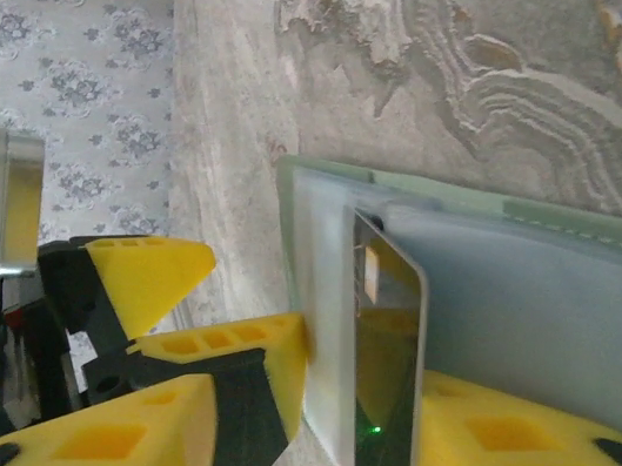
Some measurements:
**Suppose I mirror this picture across its vertical axis. Would the card holder at pixel 535,290 then appear on the right or left?**
left

**In photo terms, if a rope tied to the card holder at pixel 535,290 is pulled rightwards, does the card holder at pixel 535,290 move away from the centre or toward the centre?**
away from the centre

